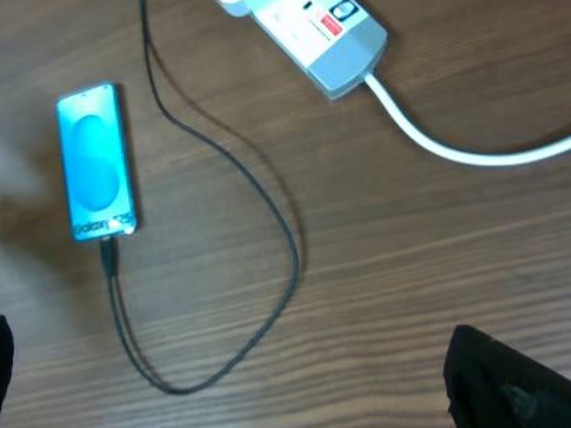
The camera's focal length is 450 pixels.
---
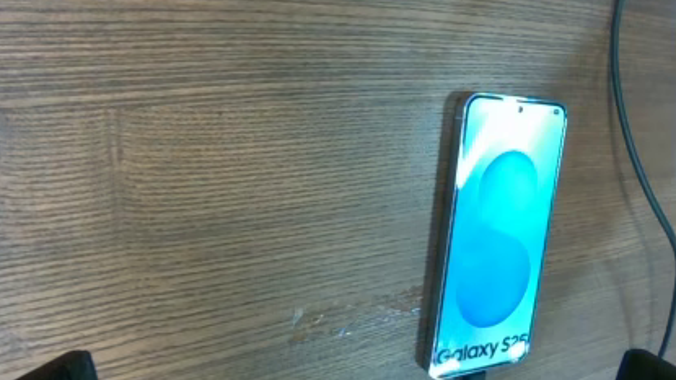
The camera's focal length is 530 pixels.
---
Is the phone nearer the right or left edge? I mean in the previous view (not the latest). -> left
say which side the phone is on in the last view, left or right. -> right
